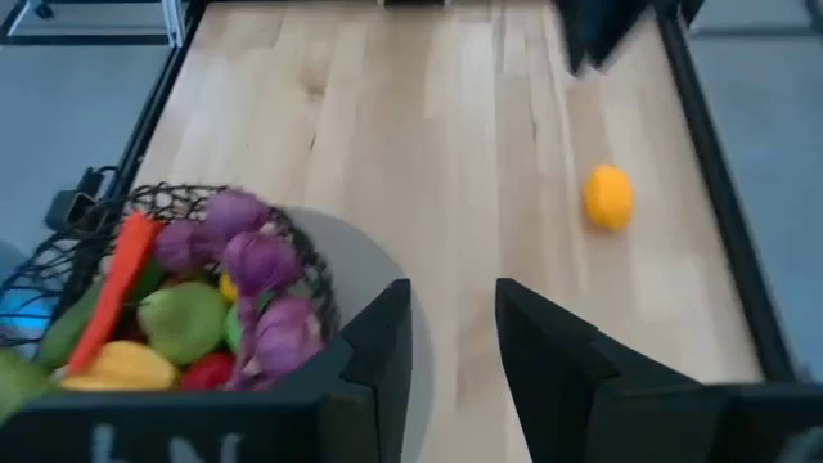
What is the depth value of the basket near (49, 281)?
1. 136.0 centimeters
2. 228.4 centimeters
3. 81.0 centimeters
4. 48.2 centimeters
4.
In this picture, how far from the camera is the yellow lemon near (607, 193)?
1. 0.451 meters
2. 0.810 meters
1.
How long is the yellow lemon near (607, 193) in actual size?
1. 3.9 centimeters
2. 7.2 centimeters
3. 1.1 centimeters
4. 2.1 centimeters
2.
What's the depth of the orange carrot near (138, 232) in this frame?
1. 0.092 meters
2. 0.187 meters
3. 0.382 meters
3.
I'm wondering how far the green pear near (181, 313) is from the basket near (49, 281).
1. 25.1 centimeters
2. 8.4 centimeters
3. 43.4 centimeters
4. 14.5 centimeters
1.
